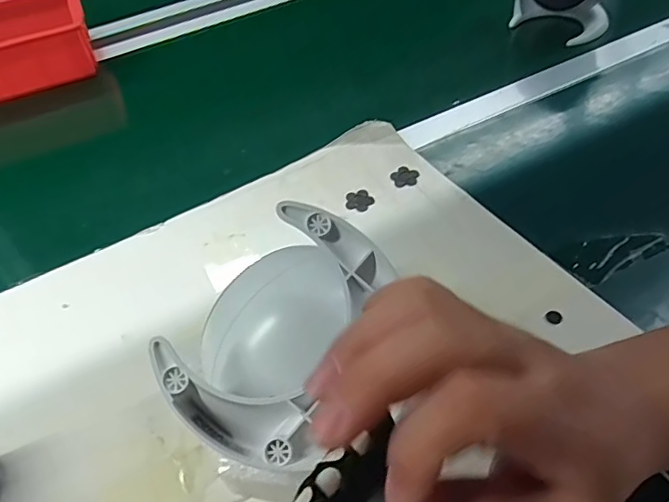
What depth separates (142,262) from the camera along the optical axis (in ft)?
1.523

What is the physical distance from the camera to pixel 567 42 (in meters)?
0.660

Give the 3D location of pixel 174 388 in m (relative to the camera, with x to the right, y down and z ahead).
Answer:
(-0.072, 0.062, 0.236)

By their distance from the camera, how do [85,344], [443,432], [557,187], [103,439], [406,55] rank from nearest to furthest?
[443,432] → [103,439] → [85,344] → [557,187] → [406,55]

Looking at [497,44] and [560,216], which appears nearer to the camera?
[560,216]

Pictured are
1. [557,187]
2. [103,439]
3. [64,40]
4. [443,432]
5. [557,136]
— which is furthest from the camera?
[64,40]

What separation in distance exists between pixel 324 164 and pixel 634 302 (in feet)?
0.973

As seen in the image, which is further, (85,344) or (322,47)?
(322,47)

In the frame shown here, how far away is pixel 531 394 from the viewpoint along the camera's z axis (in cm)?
14.6

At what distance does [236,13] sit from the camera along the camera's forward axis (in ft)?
2.891

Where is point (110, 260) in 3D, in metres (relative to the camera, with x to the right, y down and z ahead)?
(-0.199, 0.009, 0.468)

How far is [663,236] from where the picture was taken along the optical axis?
42.1 centimetres

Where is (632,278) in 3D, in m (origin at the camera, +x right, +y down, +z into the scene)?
(0.223, 0.021, 0.395)

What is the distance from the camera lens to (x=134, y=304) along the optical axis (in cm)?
43.4

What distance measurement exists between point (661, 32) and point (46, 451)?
29.64 inches

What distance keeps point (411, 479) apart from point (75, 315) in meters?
0.375

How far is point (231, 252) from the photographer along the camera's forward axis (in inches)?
18.05

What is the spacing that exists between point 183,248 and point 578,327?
32.8 centimetres

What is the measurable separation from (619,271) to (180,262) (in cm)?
35.7

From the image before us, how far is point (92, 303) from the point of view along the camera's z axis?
437 mm

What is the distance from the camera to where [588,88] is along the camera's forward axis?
0.703 metres

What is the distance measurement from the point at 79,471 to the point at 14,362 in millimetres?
119

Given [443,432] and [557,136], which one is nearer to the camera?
[443,432]
